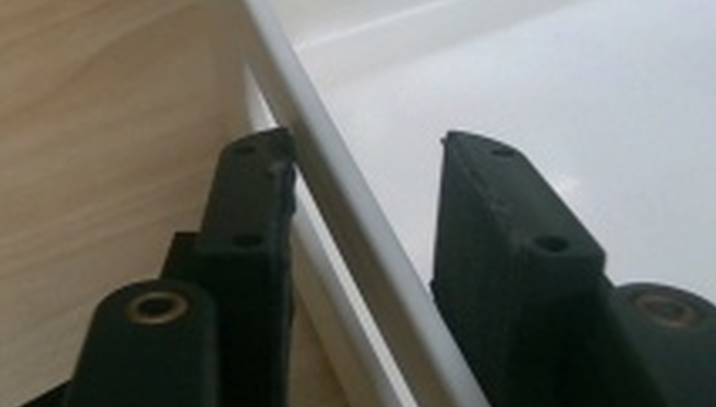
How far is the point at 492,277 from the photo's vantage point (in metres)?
0.083

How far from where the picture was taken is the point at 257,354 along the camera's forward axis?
77 mm

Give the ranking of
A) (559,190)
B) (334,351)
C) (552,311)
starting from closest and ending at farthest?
(552,311), (334,351), (559,190)

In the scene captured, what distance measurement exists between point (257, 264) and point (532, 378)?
0.032 meters

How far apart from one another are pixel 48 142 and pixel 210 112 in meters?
0.043

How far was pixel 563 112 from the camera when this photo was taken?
0.203 metres

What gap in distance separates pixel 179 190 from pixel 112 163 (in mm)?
20

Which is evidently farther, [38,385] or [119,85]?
[119,85]

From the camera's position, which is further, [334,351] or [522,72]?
[522,72]

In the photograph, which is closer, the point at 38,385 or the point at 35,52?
the point at 38,385

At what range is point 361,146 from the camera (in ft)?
0.631

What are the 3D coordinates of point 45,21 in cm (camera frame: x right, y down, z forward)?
(-9.2, -5.3, 20.5)

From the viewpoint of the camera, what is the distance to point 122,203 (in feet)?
0.593

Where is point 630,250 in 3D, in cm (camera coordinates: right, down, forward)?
(6.7, 1.1, 18.6)

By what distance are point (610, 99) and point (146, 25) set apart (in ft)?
0.438

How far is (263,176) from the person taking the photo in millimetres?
91

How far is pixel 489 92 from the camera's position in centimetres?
20.4

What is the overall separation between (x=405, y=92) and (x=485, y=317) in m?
0.123

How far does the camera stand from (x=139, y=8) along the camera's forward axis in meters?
0.211

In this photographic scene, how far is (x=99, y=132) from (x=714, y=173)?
163 millimetres

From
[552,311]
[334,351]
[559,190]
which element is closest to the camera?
[552,311]

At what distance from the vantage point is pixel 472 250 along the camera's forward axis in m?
0.089

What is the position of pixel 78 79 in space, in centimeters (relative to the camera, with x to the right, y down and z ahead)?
(-7.8, -3.5, 19.7)
